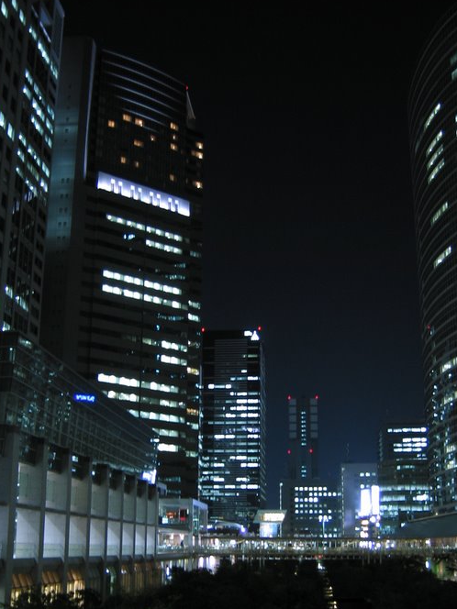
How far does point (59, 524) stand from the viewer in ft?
238

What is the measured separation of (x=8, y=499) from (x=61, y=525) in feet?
48.9

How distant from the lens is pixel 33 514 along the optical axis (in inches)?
2517

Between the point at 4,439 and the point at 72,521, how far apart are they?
2049cm

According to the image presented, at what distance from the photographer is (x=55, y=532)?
237 feet

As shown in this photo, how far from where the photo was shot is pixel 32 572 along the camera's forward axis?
61702mm

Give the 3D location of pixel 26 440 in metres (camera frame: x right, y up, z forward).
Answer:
(-17.88, -12.05, 64.62)

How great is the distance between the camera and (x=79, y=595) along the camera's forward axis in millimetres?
59701

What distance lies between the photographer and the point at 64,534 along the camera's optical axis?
2779 inches

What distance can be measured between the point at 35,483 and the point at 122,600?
70.8ft

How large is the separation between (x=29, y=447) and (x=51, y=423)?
332 inches

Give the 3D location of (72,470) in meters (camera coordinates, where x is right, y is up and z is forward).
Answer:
(-16.68, -17.86, 78.21)

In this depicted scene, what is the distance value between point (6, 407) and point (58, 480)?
14.5 m

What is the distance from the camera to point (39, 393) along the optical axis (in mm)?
70430

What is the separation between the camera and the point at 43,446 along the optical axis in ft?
220

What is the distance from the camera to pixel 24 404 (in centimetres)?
6651

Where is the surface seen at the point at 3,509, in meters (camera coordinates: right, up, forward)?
(-18.07, -16.45, 58.28)
